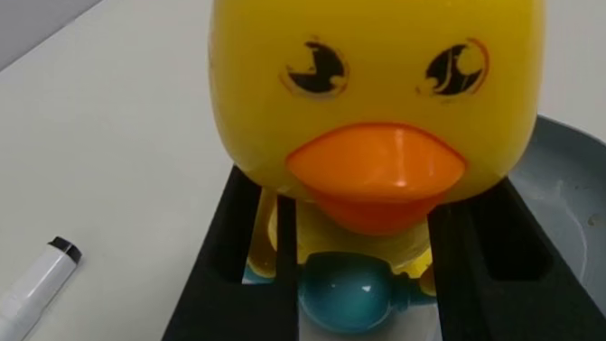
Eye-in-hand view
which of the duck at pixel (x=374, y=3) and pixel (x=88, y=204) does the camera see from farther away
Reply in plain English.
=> For the duck at pixel (x=374, y=3) versus pixel (x=88, y=204), the deeper object is pixel (x=88, y=204).
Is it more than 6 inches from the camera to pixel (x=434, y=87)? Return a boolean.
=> false
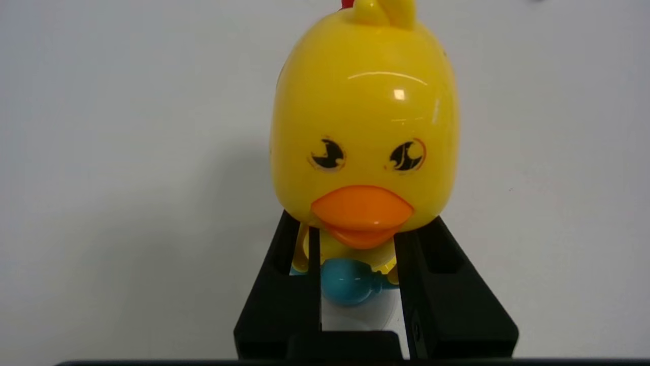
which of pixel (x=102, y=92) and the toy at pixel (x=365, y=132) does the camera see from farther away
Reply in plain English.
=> For pixel (x=102, y=92) versus the toy at pixel (x=365, y=132), the deeper object is pixel (x=102, y=92).
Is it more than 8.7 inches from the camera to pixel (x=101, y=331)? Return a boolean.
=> false
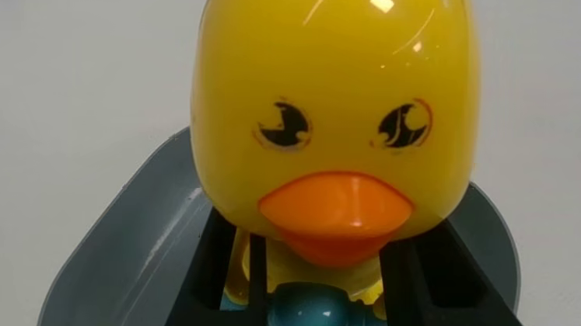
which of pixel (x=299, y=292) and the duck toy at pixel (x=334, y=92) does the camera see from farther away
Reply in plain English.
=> For pixel (x=299, y=292) versus the duck toy at pixel (x=334, y=92), the deeper object is pixel (x=299, y=292).
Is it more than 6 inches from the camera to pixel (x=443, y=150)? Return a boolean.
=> false
